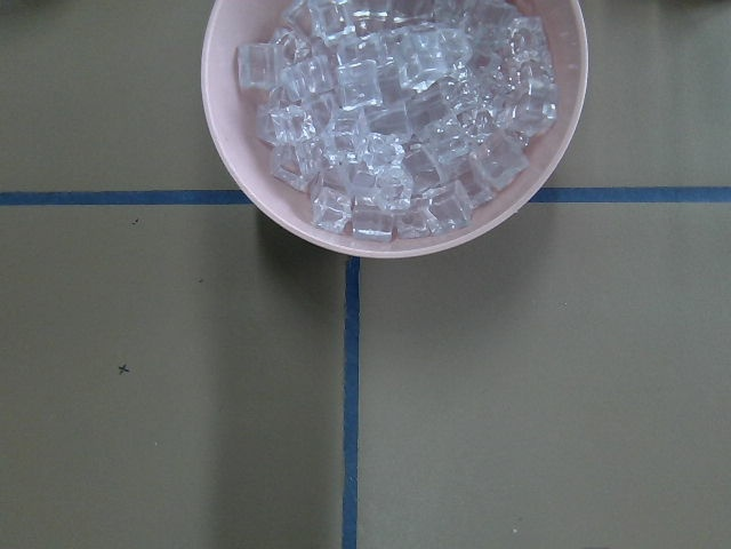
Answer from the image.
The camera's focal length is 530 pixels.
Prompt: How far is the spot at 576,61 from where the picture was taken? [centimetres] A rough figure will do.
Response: Approx. 28 centimetres

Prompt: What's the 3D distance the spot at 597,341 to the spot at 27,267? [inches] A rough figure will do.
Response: Approx. 16 inches

